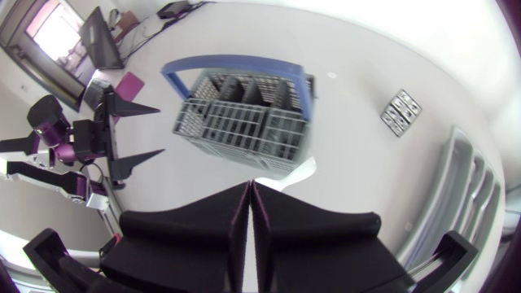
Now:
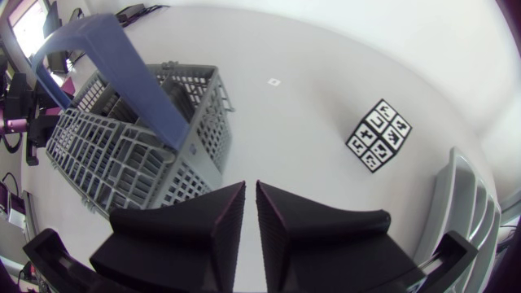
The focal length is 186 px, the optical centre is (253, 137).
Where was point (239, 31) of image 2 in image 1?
[295, 30]
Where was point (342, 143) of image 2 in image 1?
[378, 117]
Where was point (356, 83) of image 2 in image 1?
[386, 74]
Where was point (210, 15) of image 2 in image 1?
[263, 12]
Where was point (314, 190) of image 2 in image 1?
[363, 146]
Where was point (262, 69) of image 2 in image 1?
[321, 65]
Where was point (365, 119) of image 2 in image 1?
[391, 102]
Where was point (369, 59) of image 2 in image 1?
[396, 52]
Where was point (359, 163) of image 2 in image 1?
[389, 130]
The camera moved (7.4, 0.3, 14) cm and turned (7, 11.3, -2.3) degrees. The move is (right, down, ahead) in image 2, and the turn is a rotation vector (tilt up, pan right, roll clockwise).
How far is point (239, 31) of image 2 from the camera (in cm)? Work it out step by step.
In image 1: (295, 30)
Lens distortion: too large to triangulate
Depth: about 41.3 cm
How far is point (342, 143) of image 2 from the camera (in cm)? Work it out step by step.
In image 1: (378, 117)
Lens distortion: too large to triangulate
Depth: about 23.8 cm
